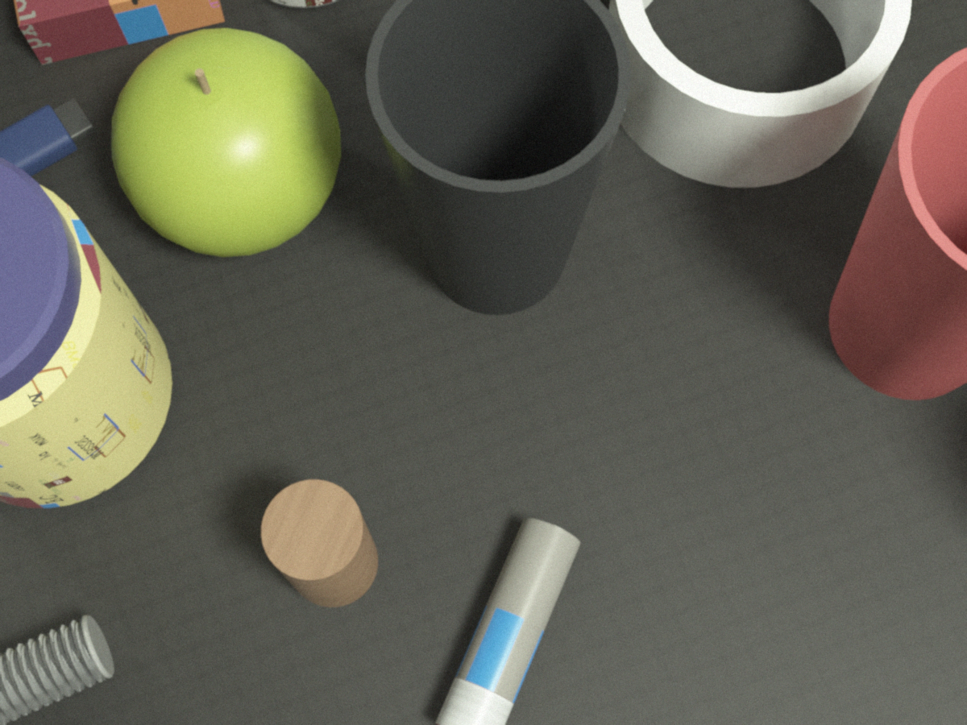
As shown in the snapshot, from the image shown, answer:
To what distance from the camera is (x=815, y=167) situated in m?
0.442

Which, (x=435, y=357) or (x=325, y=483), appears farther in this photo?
(x=435, y=357)

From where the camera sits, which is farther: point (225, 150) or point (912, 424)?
point (912, 424)

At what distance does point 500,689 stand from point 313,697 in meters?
0.058

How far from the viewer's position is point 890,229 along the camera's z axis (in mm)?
334

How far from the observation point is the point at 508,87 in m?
0.385

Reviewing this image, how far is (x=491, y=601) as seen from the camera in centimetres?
38.5

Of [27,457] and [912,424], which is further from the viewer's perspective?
[912,424]

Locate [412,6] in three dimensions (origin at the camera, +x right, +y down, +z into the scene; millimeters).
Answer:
(-18, -90, 338)

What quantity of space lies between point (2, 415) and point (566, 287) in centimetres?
18.2

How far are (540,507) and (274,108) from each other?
14.3cm

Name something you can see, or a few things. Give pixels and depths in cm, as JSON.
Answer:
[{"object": "plug", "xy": [44, 136], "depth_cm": 43.7}]

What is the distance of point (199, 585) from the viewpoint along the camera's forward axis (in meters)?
0.400

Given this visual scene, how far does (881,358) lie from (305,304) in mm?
180

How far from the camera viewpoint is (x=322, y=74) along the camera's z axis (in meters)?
0.455

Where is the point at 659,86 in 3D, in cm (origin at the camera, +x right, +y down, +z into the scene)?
(5.4, -8.4, 40.5)

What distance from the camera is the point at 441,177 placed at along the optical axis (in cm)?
32.0

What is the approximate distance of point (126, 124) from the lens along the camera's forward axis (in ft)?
1.273
